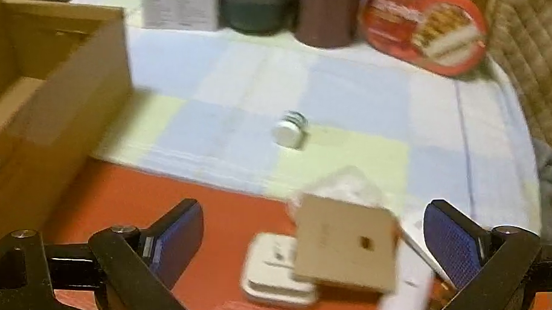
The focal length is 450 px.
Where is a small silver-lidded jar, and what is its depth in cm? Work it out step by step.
Position in the image: (290, 129)
Edge pixels: (283, 146), (299, 113)
Size in the image = √((299 - 283)² + (146 - 113)²) = 37 px
Actual size ≈ 4.3 cm
Depth = focal length · actual size / size in the image = 450 · 4.3 / 37 = 52.3 cm
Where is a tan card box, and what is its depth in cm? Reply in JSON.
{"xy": [346, 246], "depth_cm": 37.4}
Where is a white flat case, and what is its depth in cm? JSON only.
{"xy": [276, 270], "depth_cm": 35.5}
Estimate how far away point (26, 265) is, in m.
0.067
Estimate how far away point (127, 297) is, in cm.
6.5
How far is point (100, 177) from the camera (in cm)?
45.4
